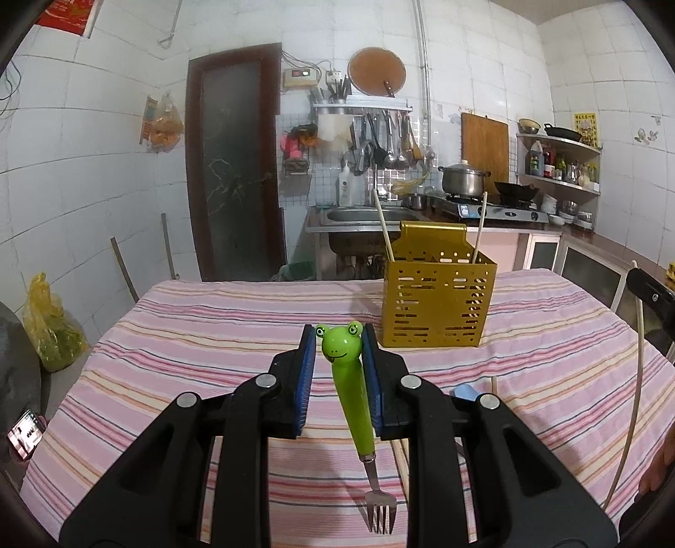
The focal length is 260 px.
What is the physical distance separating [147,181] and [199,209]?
437mm

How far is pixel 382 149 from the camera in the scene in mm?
1365

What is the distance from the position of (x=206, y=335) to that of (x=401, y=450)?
32.0 cm

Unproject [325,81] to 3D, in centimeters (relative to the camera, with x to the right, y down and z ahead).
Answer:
(-6.9, -113.6, 128.5)

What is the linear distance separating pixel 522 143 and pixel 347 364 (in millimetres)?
2241

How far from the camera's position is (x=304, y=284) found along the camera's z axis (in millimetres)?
538

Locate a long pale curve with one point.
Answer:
[637, 401]

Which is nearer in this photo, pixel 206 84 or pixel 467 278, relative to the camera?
pixel 467 278

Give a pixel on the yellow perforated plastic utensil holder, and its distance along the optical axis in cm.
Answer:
(437, 304), 32.8 cm

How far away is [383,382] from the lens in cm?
7.5

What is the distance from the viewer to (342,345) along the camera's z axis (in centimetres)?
10.5

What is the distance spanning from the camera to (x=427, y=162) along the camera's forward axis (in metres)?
1.489

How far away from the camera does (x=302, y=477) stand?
17.5 centimetres

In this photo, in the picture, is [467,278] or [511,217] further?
[511,217]

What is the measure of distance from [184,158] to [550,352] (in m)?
1.959

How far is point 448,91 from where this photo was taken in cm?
135.2

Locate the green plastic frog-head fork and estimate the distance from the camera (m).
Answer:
[347, 380], 0.106 m

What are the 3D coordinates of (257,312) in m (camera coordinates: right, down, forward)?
(-0.139, 0.076, 0.433)

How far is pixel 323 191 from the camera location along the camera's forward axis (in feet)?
5.135

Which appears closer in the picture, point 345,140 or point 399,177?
point 345,140
